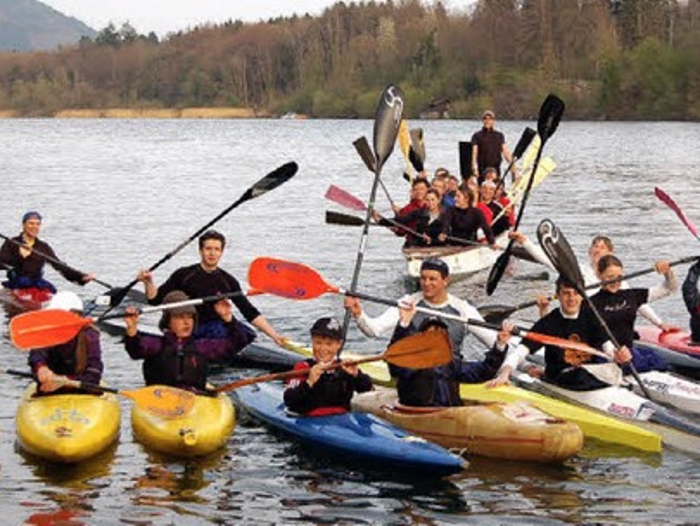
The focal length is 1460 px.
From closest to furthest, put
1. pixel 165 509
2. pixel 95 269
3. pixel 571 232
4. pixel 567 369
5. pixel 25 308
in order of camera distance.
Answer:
pixel 165 509, pixel 567 369, pixel 25 308, pixel 95 269, pixel 571 232

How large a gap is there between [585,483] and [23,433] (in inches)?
170

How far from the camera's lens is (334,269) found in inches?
987

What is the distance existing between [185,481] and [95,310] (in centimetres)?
721

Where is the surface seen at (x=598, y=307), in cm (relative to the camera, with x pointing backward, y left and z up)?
(-1254, -215, -38)

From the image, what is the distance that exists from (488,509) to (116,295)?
5413 mm

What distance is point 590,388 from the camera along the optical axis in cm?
1222

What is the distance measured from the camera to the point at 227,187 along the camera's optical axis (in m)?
47.8

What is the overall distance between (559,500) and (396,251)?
1711cm

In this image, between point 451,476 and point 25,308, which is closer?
point 451,476

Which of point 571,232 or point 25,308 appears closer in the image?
point 25,308

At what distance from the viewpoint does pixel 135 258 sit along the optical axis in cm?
2756

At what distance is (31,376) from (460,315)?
11.3 feet

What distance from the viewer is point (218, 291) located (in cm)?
1383

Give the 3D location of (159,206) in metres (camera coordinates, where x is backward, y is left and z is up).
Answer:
(-39.54, 5.09, 1.51)

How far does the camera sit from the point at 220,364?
50.4ft

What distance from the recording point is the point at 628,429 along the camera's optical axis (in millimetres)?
11595

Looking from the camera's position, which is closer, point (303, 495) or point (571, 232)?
point (303, 495)

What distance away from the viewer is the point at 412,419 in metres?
11.5

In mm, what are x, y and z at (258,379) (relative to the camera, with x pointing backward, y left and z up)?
(-11789, 733, -935)

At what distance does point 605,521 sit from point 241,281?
1434cm

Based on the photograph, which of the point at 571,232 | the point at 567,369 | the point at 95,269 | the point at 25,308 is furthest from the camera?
the point at 571,232

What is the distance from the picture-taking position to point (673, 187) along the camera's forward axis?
43148 mm
